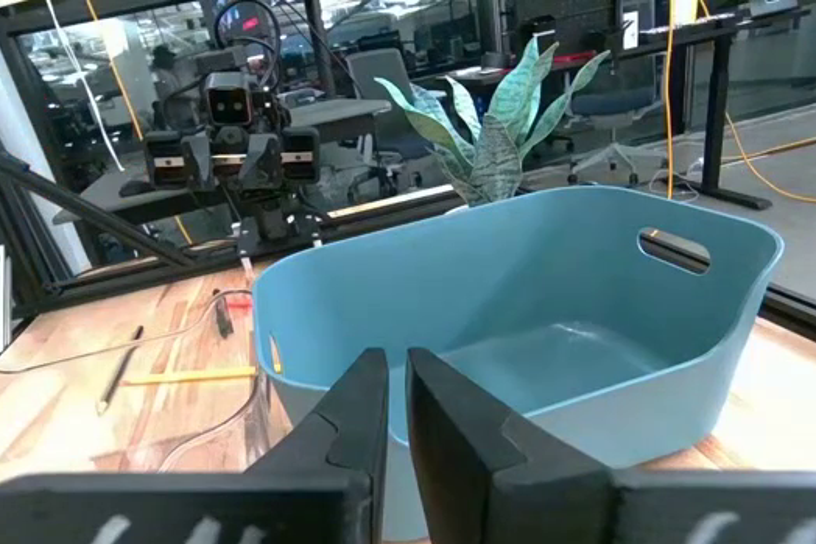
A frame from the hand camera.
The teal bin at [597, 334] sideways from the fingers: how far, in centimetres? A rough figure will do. 19 right
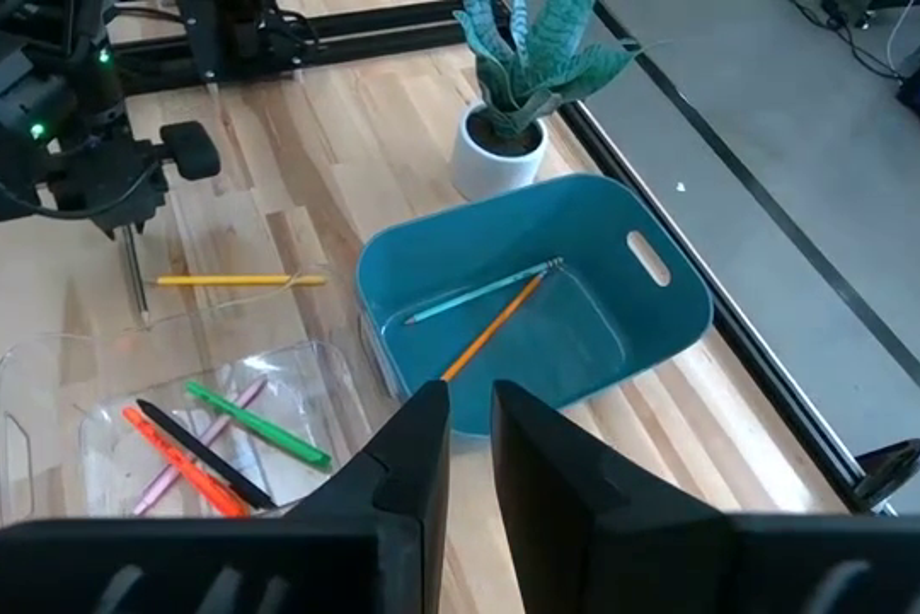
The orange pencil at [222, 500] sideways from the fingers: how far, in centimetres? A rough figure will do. 17 left
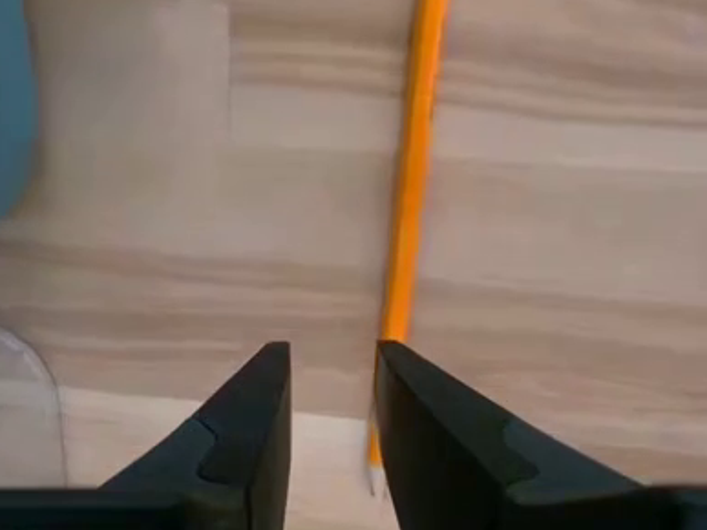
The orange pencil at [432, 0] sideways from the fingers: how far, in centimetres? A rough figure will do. 3 right
